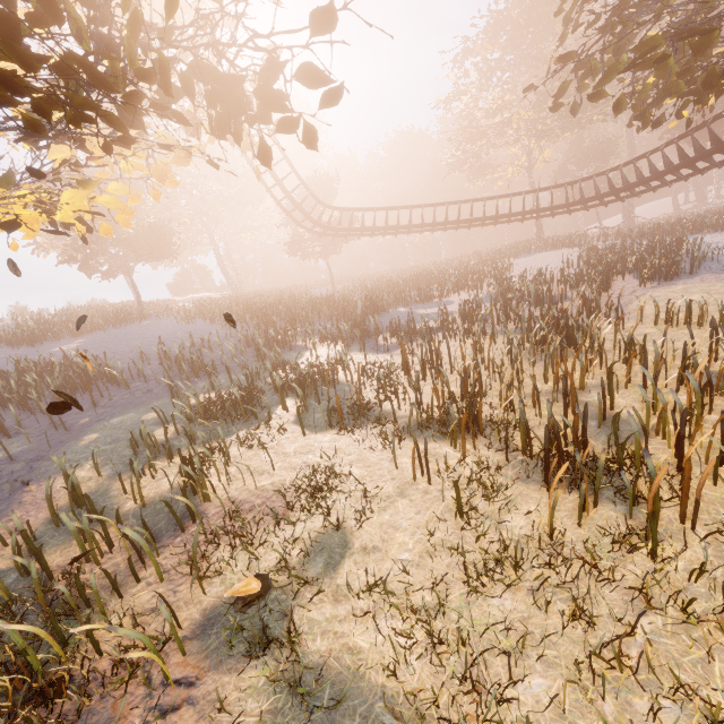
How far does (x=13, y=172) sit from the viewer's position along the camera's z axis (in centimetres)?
695

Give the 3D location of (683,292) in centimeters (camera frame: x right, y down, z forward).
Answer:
(1300, -281, 1462)

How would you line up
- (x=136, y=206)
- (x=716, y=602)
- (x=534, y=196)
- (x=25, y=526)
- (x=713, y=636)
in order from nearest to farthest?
(x=713, y=636)
(x=716, y=602)
(x=25, y=526)
(x=136, y=206)
(x=534, y=196)

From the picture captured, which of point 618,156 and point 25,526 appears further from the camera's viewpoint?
point 618,156

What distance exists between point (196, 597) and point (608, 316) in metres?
14.2

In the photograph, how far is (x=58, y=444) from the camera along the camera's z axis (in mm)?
10156

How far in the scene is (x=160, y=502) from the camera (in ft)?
23.6

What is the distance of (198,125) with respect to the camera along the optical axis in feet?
16.5

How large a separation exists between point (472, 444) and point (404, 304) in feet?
51.7

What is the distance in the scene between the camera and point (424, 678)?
3.67m

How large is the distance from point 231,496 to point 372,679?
4360mm

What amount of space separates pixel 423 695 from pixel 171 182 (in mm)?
11302

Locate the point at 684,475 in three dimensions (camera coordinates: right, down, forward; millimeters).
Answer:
(4060, 1429, 4551)

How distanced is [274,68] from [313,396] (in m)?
8.14

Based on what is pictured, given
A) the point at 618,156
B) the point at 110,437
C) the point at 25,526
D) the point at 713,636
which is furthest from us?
the point at 618,156

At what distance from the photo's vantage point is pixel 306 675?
387 centimetres

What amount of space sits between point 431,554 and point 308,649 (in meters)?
1.95

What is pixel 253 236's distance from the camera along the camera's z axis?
189ft

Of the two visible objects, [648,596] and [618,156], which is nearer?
[648,596]

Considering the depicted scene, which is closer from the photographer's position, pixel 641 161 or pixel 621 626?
pixel 621 626

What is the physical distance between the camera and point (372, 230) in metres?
26.3

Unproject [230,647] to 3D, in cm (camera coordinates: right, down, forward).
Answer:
(-154, 334, 423)

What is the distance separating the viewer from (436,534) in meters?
5.45
